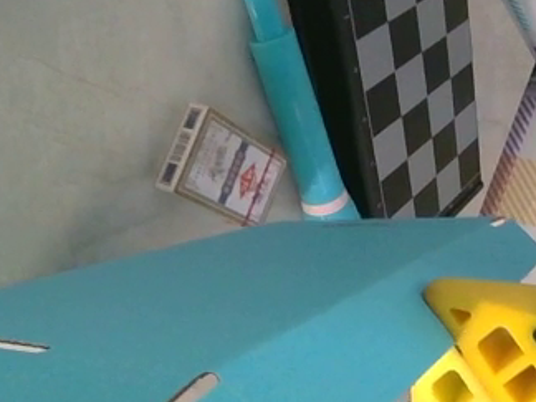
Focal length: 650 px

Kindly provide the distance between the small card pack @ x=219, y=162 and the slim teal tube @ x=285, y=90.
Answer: 7.0 centimeters
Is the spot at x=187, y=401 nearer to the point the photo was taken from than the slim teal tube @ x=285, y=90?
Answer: Yes
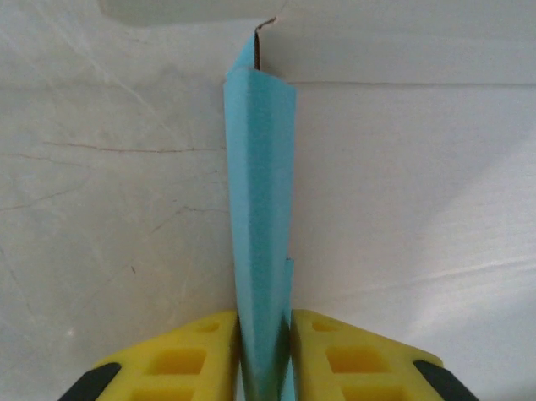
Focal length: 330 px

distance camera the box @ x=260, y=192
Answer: 7.1 centimeters, roughly.
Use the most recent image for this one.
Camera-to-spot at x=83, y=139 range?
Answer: I'd say 7.1 centimeters.
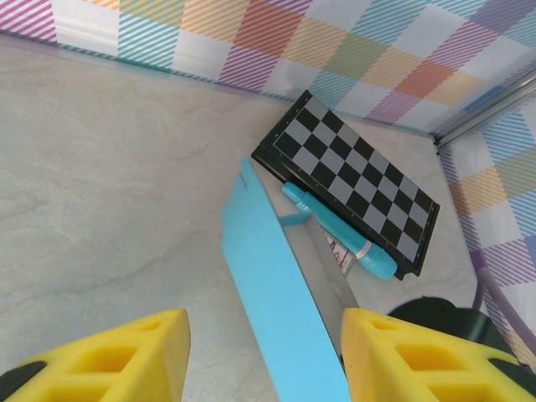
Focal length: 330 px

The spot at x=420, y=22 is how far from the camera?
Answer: Roughly 54.1 centimeters from the viewpoint.
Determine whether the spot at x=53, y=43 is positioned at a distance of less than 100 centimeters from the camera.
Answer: Yes
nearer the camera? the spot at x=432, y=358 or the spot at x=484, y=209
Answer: The spot at x=432, y=358 is closer to the camera.
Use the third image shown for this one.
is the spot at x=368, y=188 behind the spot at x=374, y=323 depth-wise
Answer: Yes
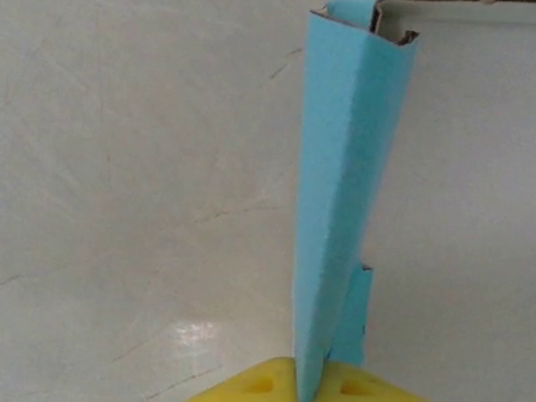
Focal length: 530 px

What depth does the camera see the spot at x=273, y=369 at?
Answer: It's about 8.6 centimeters away.
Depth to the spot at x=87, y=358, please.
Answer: Maybe 10.8 centimeters.
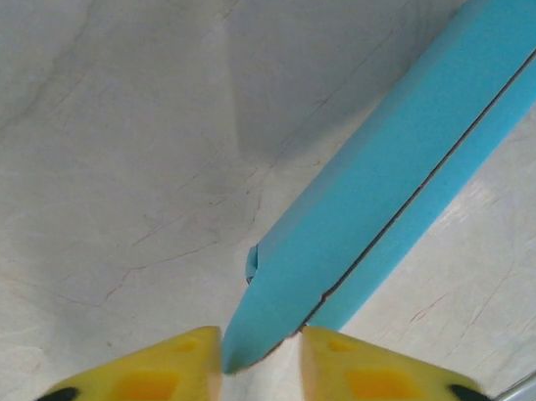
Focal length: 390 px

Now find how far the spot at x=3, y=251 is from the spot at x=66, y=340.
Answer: They're about 7.1 centimeters apart.
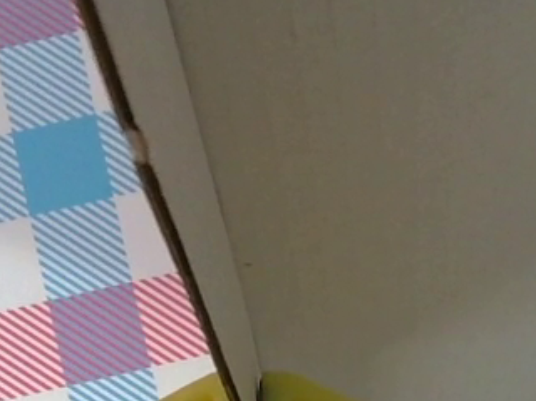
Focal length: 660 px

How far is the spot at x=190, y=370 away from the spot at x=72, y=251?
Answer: Around 16.7 centimeters.
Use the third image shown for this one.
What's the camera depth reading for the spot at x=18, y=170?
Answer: It's 41.5 centimeters away.
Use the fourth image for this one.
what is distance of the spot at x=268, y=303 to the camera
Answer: 10.6 centimeters.
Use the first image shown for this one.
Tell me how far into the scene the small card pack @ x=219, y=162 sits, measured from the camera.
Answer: 43.0 centimeters from the camera.
